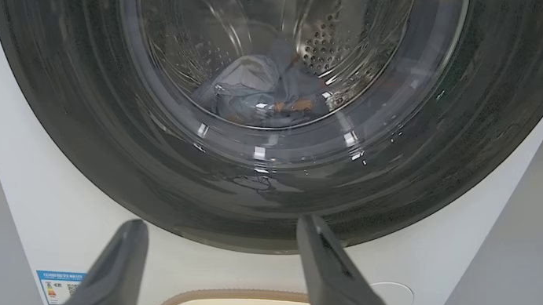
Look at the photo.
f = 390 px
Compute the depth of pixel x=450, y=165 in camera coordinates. 38.0 centimeters.
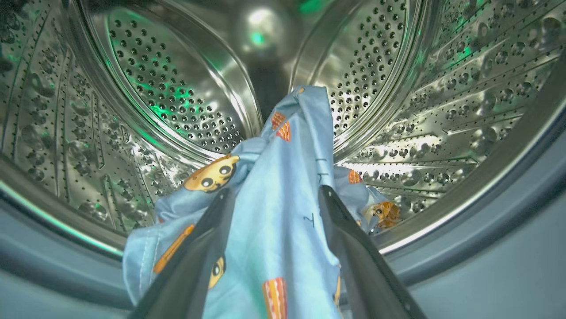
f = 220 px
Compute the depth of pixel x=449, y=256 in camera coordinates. 13.6 centimeters.
